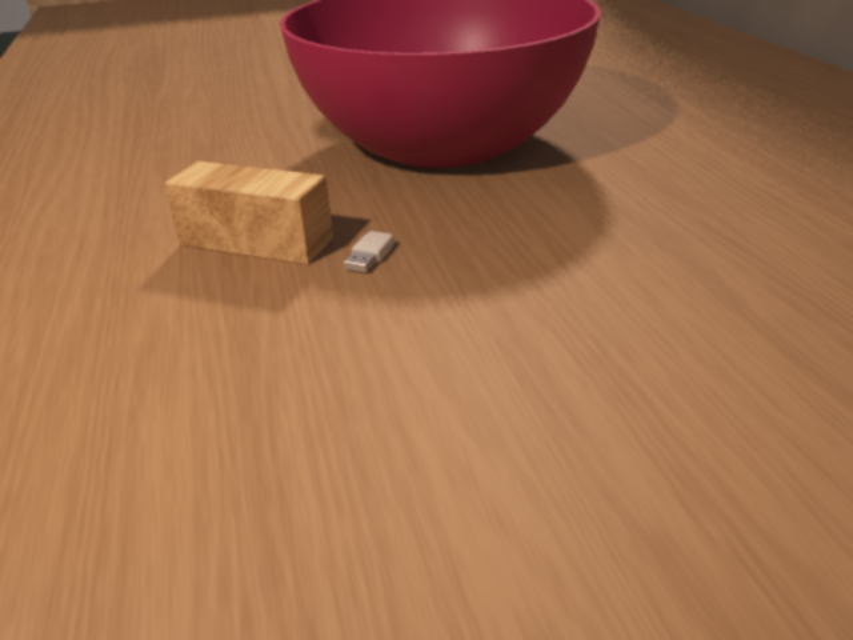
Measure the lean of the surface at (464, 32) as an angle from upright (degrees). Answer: approximately 21 degrees
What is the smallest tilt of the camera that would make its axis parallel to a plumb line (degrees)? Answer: approximately 57 degrees
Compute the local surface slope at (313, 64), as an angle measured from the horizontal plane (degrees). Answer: approximately 82 degrees
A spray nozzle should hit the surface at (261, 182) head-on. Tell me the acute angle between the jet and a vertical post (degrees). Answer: approximately 0 degrees
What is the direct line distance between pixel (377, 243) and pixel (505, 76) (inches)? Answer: approximately 5 inches
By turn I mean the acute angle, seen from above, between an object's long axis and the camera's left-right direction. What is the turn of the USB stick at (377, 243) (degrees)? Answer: approximately 69 degrees
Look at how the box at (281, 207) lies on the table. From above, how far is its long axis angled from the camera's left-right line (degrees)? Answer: approximately 20 degrees
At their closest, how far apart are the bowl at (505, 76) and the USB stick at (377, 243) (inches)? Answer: approximately 3 inches
